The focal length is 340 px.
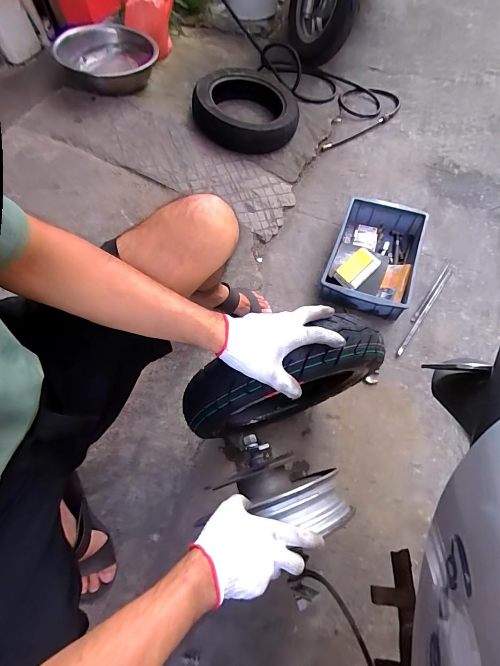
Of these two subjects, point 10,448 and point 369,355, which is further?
point 369,355

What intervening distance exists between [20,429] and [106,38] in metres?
1.588

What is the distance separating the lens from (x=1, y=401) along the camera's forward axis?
314 mm

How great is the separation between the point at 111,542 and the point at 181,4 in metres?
2.337

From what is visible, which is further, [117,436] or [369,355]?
[117,436]

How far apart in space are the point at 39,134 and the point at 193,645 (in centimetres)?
148.2

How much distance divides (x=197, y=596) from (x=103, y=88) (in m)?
1.545

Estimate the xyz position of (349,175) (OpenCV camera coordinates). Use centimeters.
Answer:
(37.1, -59.1, 126.7)

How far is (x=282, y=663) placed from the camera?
624mm

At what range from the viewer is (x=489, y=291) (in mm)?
1019

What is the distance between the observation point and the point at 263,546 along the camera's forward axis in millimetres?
424

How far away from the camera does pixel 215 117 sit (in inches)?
45.99

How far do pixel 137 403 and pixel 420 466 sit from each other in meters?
0.675

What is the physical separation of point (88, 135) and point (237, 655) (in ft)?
4.832

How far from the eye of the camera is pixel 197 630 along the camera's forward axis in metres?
0.631

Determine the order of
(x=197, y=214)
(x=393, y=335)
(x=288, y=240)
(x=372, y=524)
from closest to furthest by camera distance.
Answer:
(x=197, y=214) < (x=372, y=524) < (x=393, y=335) < (x=288, y=240)

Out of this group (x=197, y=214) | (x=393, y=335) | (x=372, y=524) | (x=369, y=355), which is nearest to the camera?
(x=197, y=214)

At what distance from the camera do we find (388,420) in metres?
0.825

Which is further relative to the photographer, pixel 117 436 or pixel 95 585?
pixel 117 436

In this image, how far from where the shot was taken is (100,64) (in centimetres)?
135.4

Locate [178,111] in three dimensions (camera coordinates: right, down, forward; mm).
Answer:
(-269, -829, 1266)

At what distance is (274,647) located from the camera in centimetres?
63.4

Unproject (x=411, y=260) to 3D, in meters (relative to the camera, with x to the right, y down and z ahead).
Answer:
(0.499, -0.226, 1.048)
